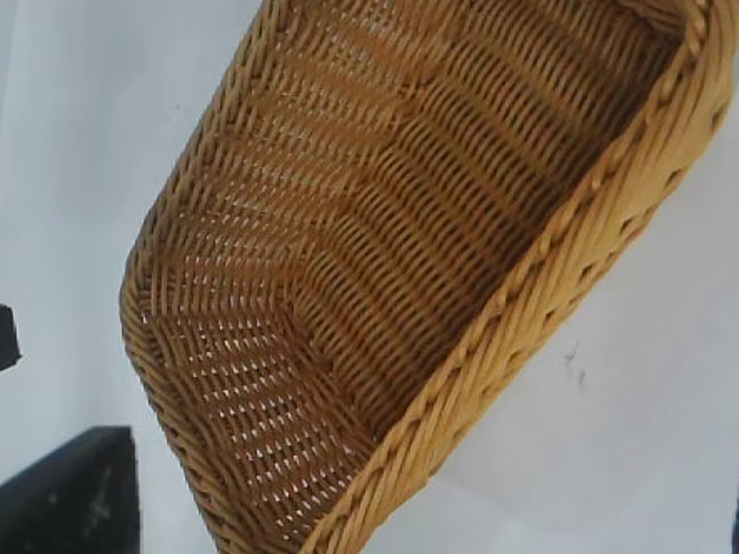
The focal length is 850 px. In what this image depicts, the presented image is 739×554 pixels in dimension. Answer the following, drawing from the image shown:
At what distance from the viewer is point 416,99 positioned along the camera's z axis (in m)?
0.392

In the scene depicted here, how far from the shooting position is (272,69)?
366 millimetres

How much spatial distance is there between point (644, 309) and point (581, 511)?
8.2 cm

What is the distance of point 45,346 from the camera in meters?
0.624

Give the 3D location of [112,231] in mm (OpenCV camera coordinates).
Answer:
(-165, -30, 574)

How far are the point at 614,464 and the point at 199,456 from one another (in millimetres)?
171

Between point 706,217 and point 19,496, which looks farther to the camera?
point 706,217

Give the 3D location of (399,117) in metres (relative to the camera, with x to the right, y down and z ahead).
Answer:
(0.015, -0.074, 0.399)

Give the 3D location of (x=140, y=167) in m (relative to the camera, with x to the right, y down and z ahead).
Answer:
(-0.142, -0.069, 0.555)

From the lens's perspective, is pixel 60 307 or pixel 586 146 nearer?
pixel 586 146

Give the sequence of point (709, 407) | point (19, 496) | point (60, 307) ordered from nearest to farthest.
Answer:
point (19, 496), point (709, 407), point (60, 307)

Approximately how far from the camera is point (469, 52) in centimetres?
37.3

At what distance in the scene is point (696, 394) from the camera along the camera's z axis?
297mm

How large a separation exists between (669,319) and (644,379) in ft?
0.080

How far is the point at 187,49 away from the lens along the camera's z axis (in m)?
0.527

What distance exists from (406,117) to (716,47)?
0.607 feet

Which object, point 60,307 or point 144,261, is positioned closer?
point 144,261

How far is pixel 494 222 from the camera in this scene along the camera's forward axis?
35.8 centimetres

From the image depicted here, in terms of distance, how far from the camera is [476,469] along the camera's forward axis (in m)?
0.363

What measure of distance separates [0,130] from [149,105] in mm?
206

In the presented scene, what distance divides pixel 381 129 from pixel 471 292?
9.4 centimetres

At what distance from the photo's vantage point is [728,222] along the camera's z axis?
29.2cm

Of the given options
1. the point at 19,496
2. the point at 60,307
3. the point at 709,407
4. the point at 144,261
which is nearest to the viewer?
the point at 19,496
